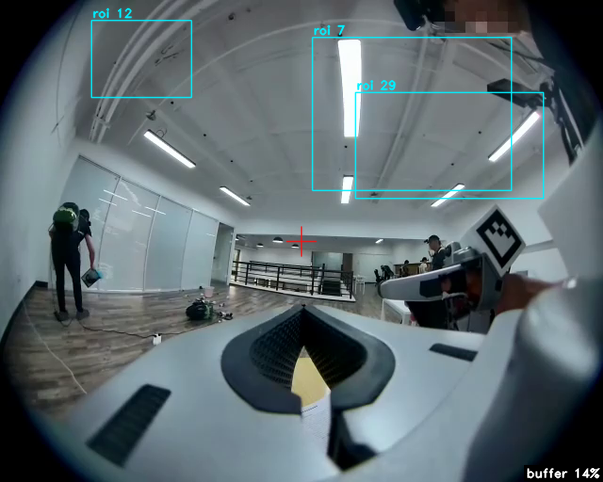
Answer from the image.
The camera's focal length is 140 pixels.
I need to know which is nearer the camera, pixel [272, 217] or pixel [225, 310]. pixel [225, 310]
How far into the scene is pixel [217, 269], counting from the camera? 5.17 m
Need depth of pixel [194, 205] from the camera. 3.62 m
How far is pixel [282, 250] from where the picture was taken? 5.86 m
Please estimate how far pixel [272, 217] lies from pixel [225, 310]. 3.65 m
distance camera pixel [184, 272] 3.38 m
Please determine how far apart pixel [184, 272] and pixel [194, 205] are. 2.00 m
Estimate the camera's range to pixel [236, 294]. 4.00 m
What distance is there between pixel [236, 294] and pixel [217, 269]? 1.85 m
